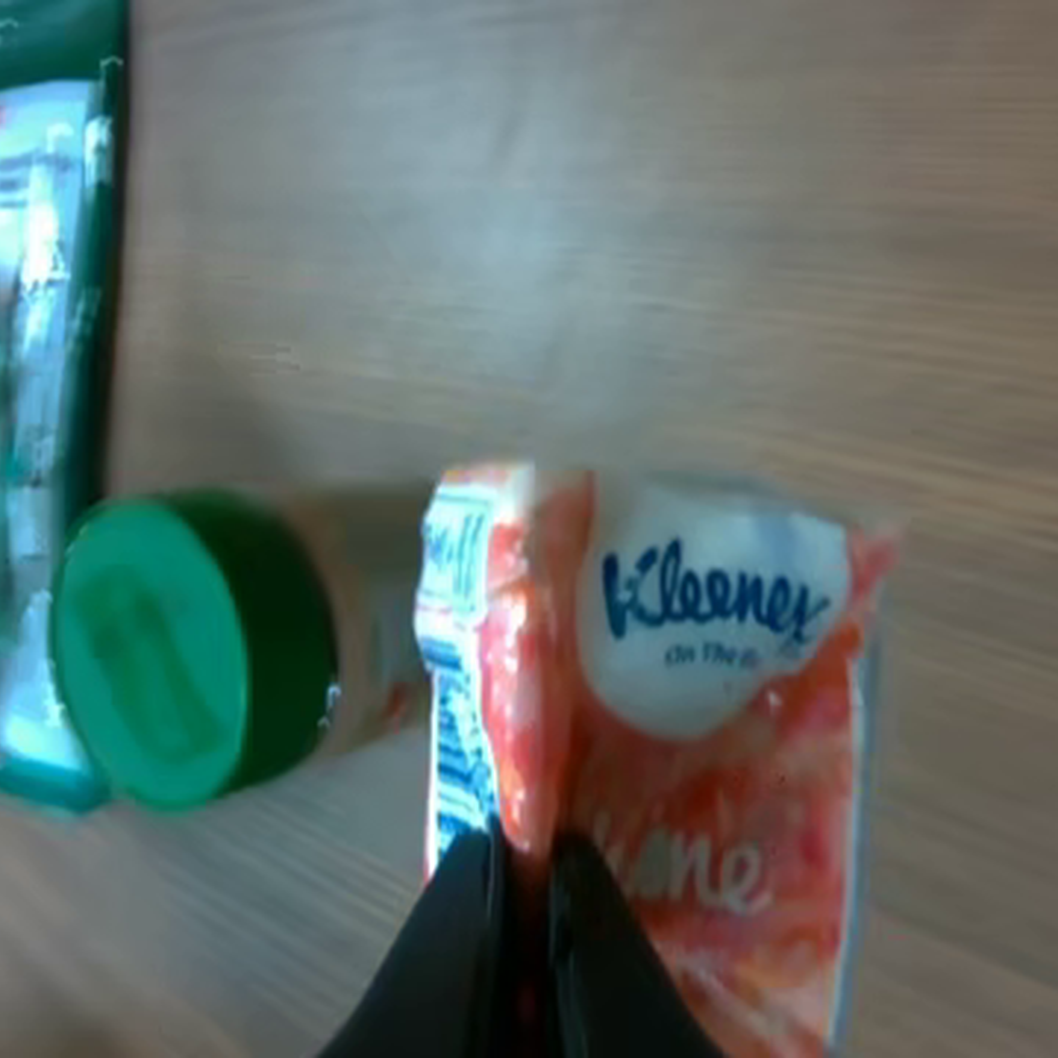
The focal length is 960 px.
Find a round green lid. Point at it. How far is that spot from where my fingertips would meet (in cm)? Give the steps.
Where the fingertips would meet: at (523, 877), depth ≈ 9.5 cm
Round green lid: at (192, 615), depth ≈ 18.4 cm
Ahead = object depth - fingertip depth = 18.4 - 9.5 = 8.9 cm
Right of the fingertips ≈ -6.4 cm
Down from the fingertips ≈ -1.8 cm
Straight-line distance = √(ahead² + right² + down²) = √(8.9² + (-6.4)² + (-1.8)²) = 11.1 cm
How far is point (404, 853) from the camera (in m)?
0.27
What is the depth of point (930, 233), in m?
0.18
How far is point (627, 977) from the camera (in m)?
0.06
